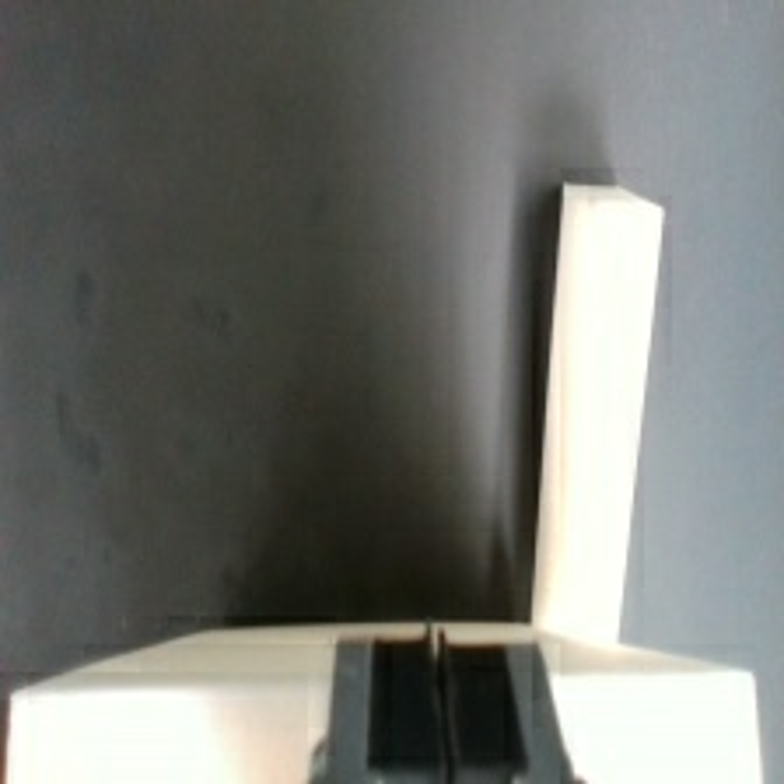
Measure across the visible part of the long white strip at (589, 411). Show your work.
True size ≈ 3.1 cm
Edge pixels: (548, 407), (638, 417)
Size in pixels = √((638 − 548)² + (417 − 407)²) = 91 px
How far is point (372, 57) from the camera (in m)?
0.183
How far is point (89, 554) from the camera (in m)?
0.206
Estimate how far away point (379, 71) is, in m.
0.184
